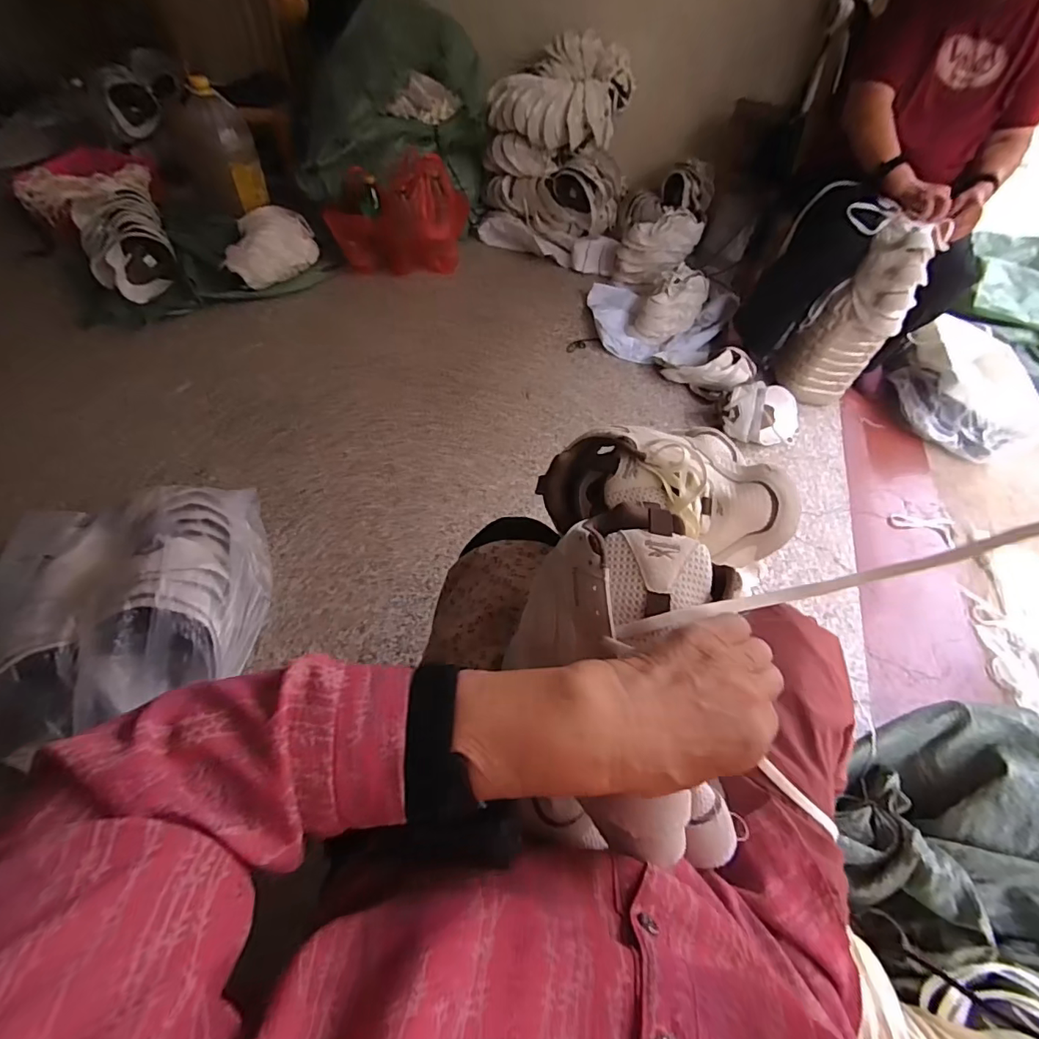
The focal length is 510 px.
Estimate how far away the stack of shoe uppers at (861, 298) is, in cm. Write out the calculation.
Opposite edges: (935, 224), (792, 395)
Real span ~ 54.3 cm
Span in the image = sqrt((935 - 792)**2 + (395 - 224)**2) = 223 px
Depth = focal length * real span / span in the image = 510 * 54.3 / 223 = 124.2 cm
